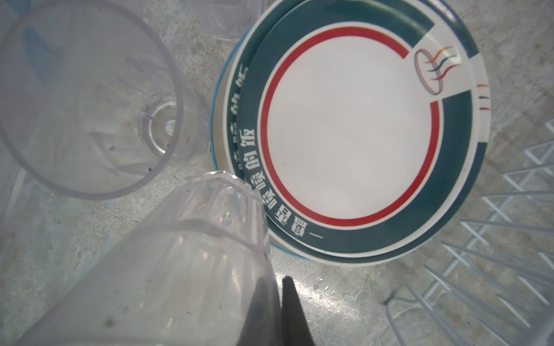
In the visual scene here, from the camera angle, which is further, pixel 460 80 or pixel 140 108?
pixel 140 108

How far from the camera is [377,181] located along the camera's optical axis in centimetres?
16.0

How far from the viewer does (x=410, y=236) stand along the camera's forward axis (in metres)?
0.152

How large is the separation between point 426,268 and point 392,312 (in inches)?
2.15

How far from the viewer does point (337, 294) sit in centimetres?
19.6

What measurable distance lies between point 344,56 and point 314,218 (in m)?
0.119

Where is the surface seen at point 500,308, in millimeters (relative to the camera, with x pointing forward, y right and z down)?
(205, 242, 130)

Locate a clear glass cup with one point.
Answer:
(185,263)

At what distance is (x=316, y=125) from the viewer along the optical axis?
15.4 cm

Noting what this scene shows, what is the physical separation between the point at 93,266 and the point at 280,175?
0.198m

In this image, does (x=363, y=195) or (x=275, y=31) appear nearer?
(x=275, y=31)

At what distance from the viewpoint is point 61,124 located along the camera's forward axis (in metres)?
0.172

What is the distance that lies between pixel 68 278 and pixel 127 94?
0.569ft

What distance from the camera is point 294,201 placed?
0.499 ft

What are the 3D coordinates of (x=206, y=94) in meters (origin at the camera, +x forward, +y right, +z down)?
(0.173, -0.059, -0.070)

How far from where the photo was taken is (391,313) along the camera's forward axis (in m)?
0.200

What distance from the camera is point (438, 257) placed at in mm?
196

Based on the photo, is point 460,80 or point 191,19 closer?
point 460,80
